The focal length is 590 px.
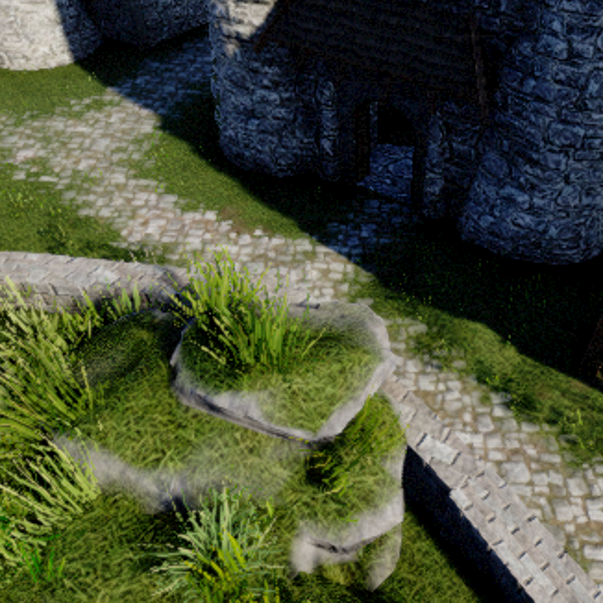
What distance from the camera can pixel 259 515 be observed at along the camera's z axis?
500cm

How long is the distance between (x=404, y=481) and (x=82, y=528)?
2.82 meters

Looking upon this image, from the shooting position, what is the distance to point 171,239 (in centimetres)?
1583

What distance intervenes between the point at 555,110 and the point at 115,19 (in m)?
19.1

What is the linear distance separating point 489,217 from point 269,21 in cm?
739

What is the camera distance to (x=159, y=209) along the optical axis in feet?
55.0

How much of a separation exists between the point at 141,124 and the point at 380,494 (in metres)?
17.7

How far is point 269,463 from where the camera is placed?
5.05 m

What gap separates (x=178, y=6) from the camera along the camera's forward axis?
24.7 metres

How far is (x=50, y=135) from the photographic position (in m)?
19.9

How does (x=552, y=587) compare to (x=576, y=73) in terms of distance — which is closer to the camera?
(x=552, y=587)

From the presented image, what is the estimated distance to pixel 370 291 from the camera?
13.9 m

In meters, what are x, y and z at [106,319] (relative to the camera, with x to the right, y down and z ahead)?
(-2.23, 0.21, 7.49)

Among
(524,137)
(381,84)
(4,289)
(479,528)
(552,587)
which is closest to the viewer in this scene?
(552,587)

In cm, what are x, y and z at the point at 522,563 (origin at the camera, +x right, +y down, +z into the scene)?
(183, 215, 461)

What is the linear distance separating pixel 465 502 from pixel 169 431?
262 centimetres

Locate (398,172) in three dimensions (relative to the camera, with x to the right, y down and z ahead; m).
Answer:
(2.99, -3.82, 17.36)

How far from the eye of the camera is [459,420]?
10971 mm

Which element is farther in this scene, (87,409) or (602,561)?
(602,561)

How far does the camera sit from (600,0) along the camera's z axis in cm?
993

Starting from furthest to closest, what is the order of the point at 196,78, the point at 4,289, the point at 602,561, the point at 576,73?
the point at 196,78 > the point at 576,73 > the point at 602,561 > the point at 4,289

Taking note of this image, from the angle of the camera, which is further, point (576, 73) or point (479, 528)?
point (576, 73)

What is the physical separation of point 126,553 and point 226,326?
1.93 meters
